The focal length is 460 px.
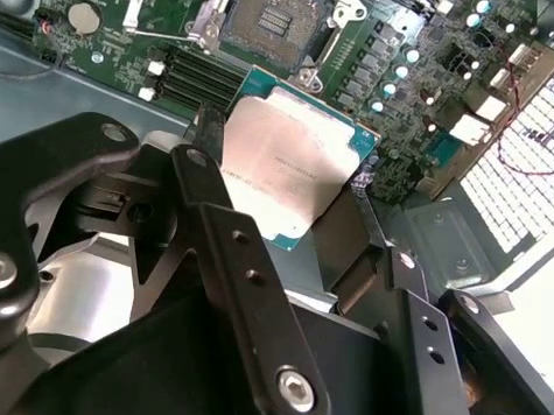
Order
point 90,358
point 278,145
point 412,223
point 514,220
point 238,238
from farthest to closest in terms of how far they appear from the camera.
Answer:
point 412,223
point 514,220
point 278,145
point 238,238
point 90,358

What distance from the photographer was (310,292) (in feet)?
0.856

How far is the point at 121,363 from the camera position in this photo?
61 millimetres

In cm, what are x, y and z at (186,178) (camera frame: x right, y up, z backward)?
(-2.0, 0.6, -10.0)

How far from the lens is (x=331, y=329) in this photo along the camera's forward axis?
8.8 centimetres

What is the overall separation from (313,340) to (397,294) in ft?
0.100

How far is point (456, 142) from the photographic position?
346 mm

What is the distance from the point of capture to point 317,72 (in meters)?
0.317

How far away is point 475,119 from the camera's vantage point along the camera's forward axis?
0.316 meters

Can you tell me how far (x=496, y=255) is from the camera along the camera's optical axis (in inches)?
10.99

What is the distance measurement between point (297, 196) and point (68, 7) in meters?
0.232

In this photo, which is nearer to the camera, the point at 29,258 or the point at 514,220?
the point at 29,258

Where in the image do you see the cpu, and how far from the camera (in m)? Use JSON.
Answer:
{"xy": [288, 163], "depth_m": 0.147}

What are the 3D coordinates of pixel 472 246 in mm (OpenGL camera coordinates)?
(119, -24, -290)

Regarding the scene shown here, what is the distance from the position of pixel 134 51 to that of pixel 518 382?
0.291 meters

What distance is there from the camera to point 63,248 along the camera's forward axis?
0.339 ft

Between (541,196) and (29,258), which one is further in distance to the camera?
(541,196)

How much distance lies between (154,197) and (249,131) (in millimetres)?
48
